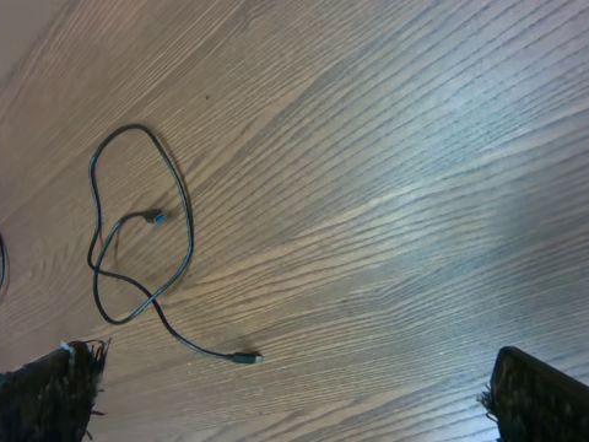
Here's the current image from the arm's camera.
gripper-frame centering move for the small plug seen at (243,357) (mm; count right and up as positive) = [-63, -242]
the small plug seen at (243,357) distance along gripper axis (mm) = 255
